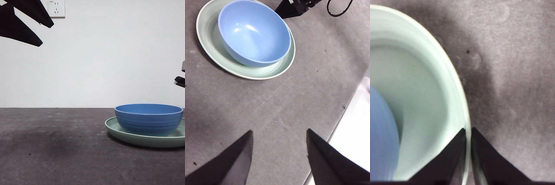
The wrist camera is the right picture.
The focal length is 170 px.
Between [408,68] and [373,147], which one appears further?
[408,68]

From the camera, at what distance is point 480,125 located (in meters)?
0.139

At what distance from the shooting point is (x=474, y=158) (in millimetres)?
102

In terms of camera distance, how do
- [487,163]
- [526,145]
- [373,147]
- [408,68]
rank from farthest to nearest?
1. [408,68]
2. [526,145]
3. [373,147]
4. [487,163]

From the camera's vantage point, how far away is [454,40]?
14.9cm

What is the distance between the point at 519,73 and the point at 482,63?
0.030 m

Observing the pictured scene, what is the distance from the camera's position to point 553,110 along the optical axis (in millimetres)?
123

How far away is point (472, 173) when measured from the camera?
13.8 centimetres

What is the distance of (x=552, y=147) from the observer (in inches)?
4.80

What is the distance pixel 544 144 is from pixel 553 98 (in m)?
0.034

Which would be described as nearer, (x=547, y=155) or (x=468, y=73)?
(x=547, y=155)

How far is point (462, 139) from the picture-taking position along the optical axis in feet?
0.334

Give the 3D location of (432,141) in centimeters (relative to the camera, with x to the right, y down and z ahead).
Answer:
(-2.4, 3.9, 14.1)

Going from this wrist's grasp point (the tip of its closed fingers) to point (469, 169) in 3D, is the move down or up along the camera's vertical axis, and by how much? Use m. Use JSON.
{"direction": "down", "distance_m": 0.031}

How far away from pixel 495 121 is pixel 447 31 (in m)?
0.086

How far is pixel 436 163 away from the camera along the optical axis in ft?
0.257

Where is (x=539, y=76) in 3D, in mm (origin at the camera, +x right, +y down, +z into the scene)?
(57, -12, 126)

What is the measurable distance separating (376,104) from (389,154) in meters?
0.034

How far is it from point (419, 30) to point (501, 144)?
0.348 feet

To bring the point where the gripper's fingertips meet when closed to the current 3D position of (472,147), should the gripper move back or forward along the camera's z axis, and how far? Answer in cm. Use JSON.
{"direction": "back", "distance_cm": 2.1}

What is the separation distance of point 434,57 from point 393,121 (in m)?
0.057

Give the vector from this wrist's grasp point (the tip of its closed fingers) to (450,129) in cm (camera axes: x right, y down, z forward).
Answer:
(-1.4, -0.1, 1.1)

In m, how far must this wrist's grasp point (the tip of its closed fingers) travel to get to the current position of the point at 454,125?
0.014

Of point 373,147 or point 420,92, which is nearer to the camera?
point 373,147

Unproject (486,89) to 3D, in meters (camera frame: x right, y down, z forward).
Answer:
(0.019, -0.003, 0.139)

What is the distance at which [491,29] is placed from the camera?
0.139 meters

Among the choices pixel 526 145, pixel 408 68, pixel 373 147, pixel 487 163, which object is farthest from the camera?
pixel 408 68
